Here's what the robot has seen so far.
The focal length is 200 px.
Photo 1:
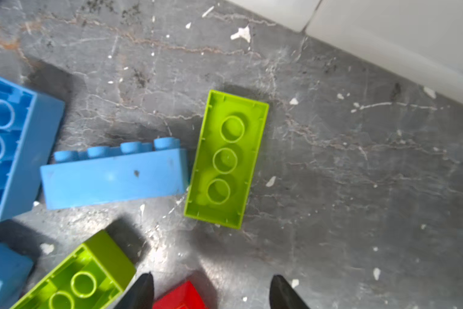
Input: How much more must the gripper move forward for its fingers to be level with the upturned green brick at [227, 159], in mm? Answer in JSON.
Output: {"answer_mm": 40}
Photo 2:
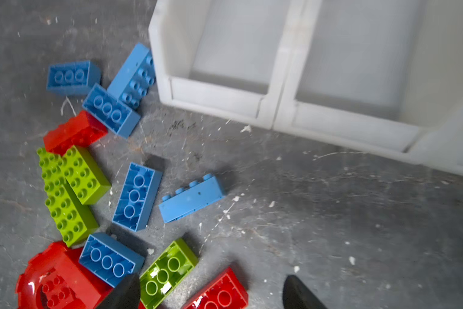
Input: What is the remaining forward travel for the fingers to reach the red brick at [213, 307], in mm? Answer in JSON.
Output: {"answer_mm": 55}
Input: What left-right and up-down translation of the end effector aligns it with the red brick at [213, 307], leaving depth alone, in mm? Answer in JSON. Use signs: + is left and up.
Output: {"left_mm": -1, "up_mm": -111}
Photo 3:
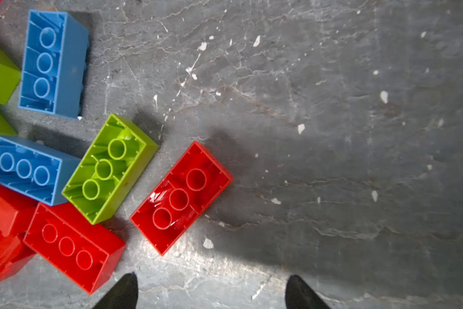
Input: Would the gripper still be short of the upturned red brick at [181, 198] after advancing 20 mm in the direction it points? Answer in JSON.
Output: {"answer": true}
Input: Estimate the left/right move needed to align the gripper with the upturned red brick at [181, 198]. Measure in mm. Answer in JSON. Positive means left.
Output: {"left_mm": 19}
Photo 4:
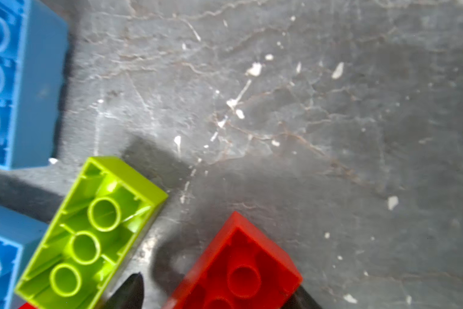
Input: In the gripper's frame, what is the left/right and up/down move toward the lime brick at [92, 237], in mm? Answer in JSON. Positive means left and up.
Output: {"left_mm": 48, "up_mm": 27}
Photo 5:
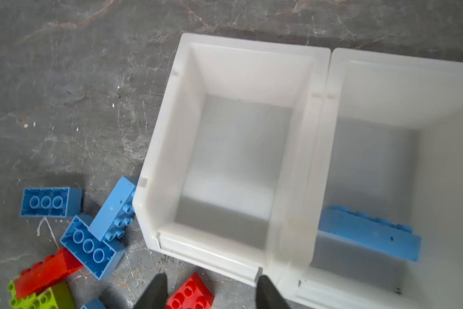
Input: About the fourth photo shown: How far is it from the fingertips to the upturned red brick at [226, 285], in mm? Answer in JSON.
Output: {"answer_mm": 15}
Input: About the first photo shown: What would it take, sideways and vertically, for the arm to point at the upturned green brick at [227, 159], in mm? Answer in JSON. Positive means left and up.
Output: {"left_mm": -9, "up_mm": 41}
